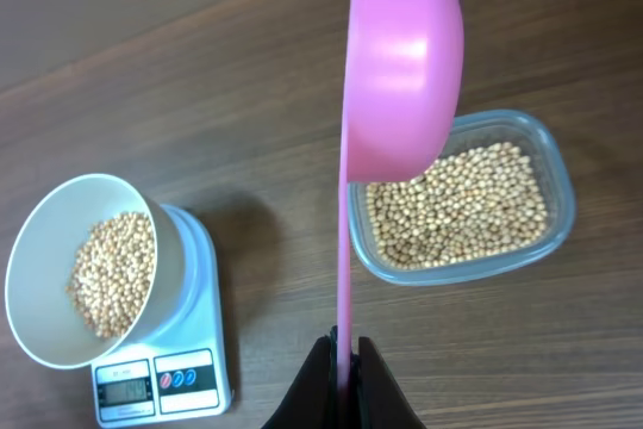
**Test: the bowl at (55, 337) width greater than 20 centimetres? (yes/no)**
no

